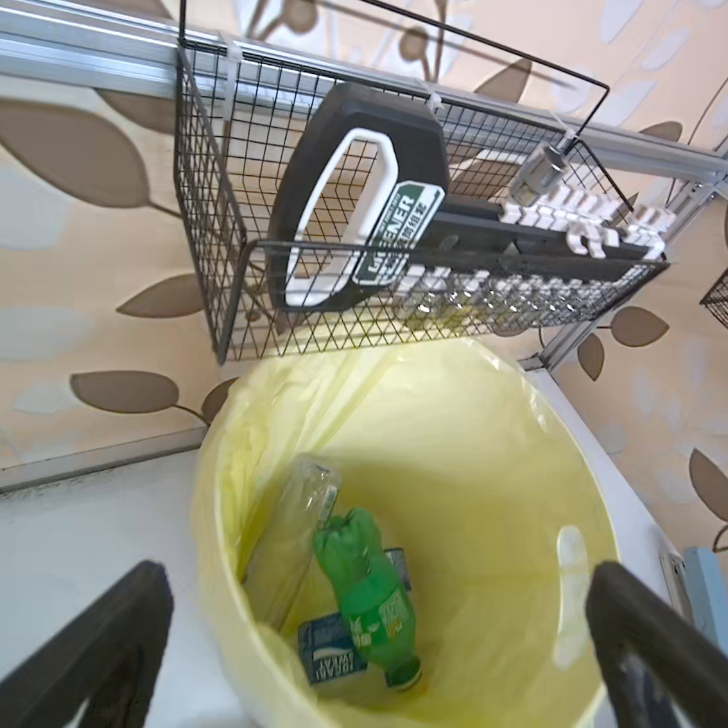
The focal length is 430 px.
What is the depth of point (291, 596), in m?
0.413
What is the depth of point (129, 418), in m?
0.497
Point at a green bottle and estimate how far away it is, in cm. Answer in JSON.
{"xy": [375, 606], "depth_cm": 37.8}
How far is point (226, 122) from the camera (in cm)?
28.9
